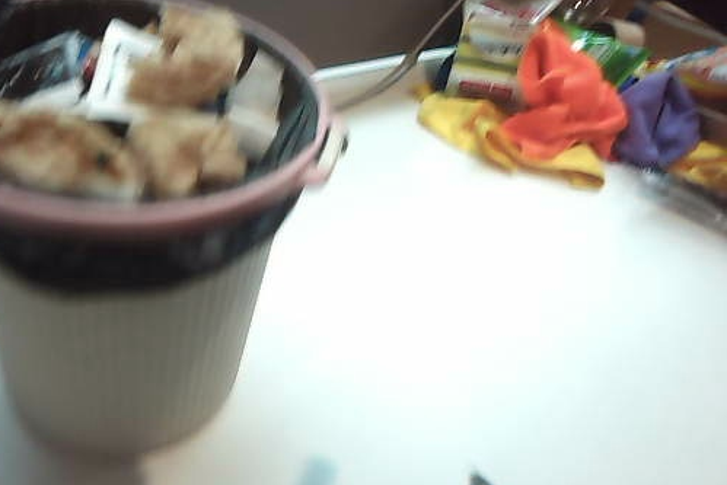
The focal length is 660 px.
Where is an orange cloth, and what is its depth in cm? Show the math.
Position in the image: (564, 91)
Edges: (518, 70), (609, 154)
Size in pixels = √((609 - 518)² + (154 - 70)²) = 124 px
True size ≈ 17.4 cm
Depth = focal length · true size / size in pixels = 660 · 17.4 / 124 = 92.6 cm
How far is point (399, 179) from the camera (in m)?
0.826
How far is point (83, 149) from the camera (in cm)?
35.1
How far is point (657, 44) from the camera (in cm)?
101.3
